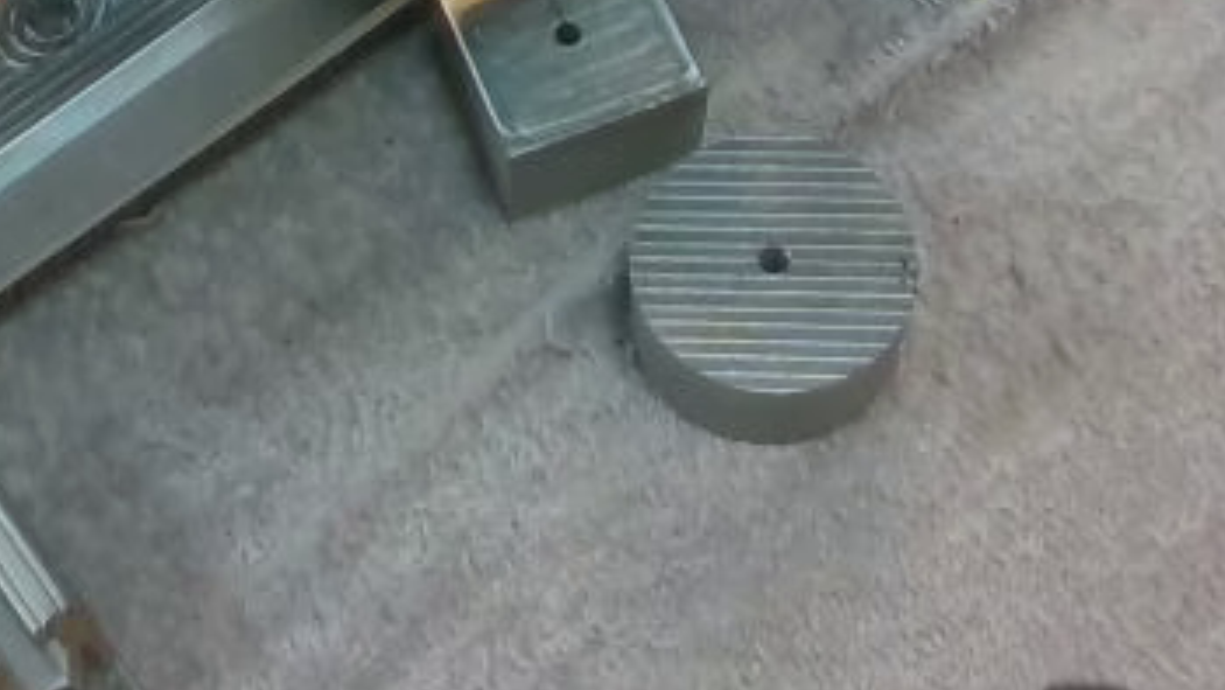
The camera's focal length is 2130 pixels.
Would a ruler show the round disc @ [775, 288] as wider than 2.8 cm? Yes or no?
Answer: yes
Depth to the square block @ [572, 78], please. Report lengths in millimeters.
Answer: 391 mm
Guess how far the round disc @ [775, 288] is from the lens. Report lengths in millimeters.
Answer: 370 mm
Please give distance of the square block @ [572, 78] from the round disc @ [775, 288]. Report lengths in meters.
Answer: 0.054 m
